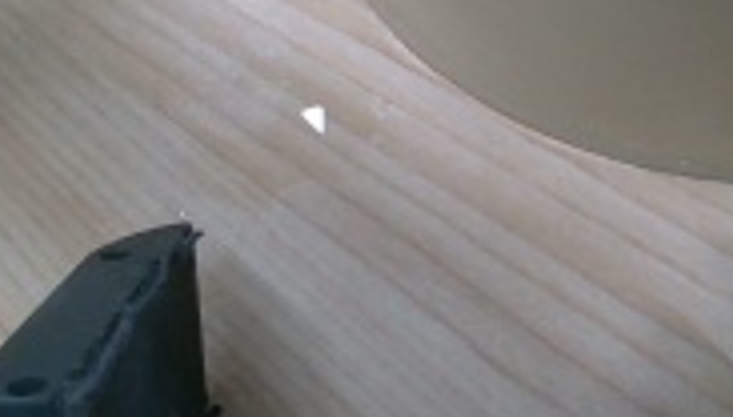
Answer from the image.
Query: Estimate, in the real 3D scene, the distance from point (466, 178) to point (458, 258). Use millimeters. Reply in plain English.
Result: 13 mm or so.
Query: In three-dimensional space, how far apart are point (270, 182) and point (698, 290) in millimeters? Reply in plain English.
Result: That's roughly 59 mm.
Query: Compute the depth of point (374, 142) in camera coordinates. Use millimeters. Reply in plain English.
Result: That's 125 mm.
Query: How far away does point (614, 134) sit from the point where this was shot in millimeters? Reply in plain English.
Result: Looks like 117 mm.
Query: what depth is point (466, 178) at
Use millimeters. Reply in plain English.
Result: Its depth is about 121 mm.
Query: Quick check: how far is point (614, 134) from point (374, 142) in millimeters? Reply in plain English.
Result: approx 33 mm
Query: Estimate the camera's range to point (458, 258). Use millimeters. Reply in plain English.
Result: Estimated at 115 mm.
